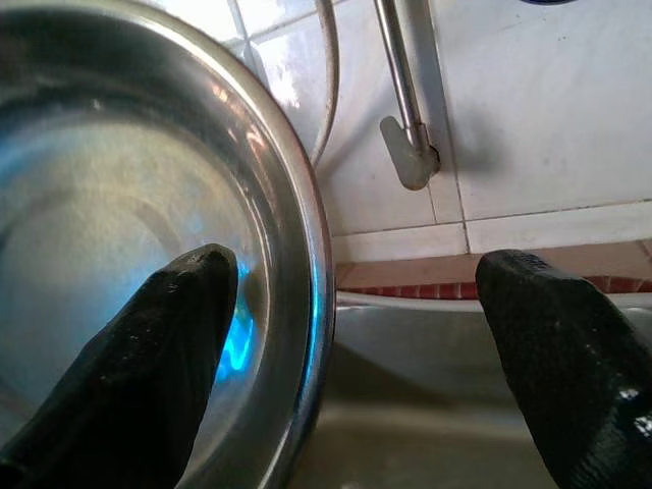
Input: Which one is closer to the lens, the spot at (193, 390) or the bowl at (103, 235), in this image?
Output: spot at (193, 390)
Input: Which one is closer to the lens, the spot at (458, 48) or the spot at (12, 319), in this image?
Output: spot at (12, 319)
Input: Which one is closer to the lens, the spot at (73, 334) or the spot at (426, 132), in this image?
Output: spot at (73, 334)
